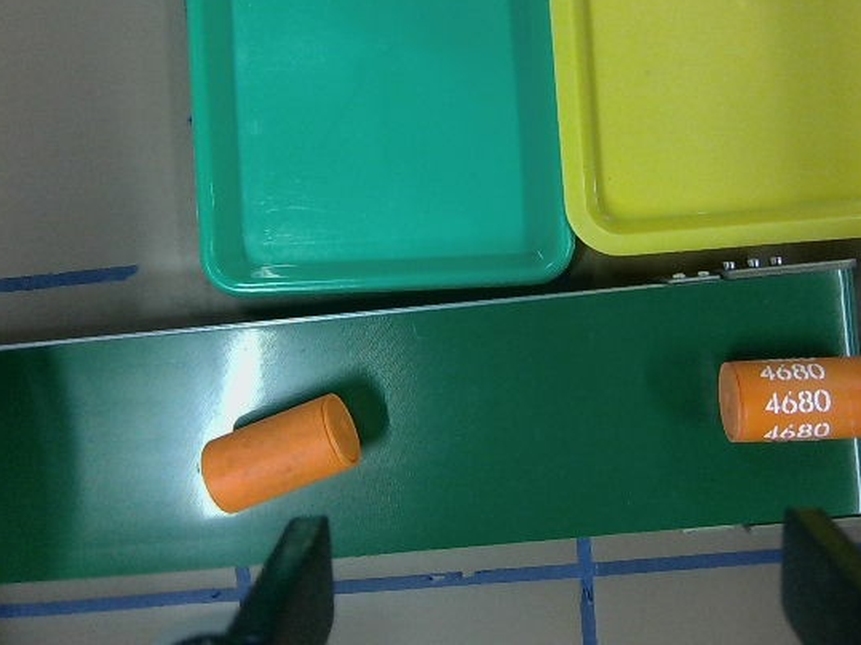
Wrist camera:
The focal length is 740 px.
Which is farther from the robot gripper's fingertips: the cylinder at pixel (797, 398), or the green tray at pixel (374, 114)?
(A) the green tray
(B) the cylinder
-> A
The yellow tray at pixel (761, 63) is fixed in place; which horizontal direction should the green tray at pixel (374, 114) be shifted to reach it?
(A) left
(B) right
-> B
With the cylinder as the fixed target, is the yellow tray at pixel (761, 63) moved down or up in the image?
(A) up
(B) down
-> B
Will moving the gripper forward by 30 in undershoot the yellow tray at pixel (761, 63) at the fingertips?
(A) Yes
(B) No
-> B
